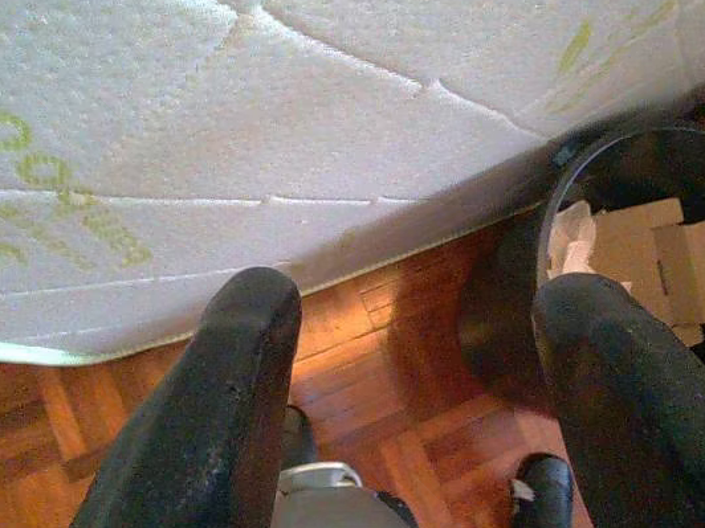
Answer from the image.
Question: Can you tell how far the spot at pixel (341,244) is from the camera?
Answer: 44.5 centimetres

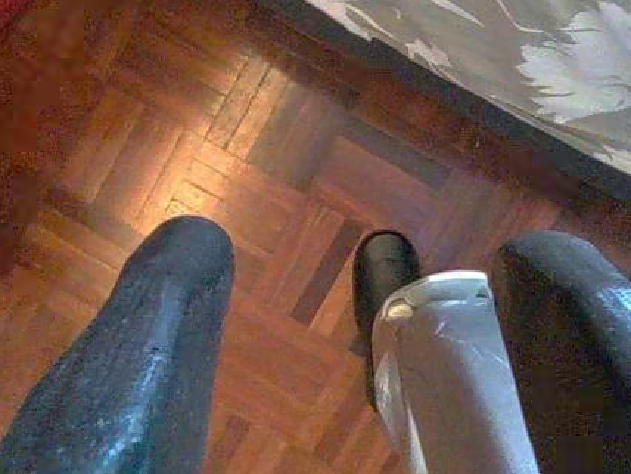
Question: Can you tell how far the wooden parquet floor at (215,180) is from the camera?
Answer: 64.2 centimetres

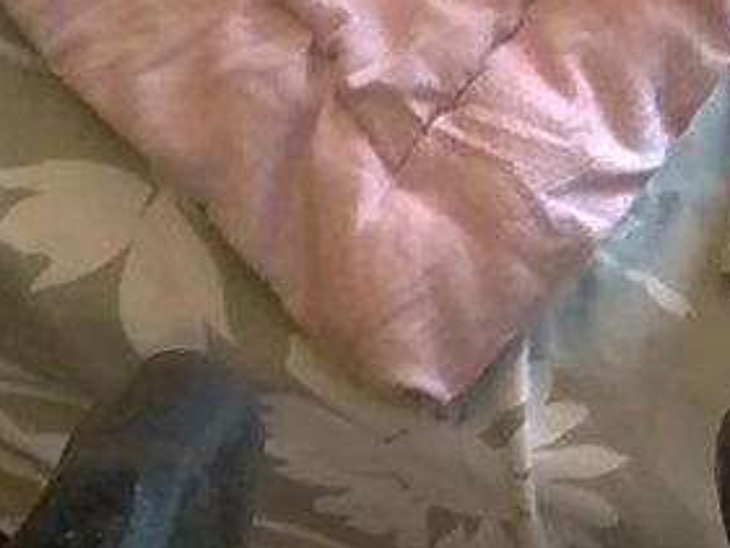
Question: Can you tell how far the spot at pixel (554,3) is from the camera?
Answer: 24.3 centimetres

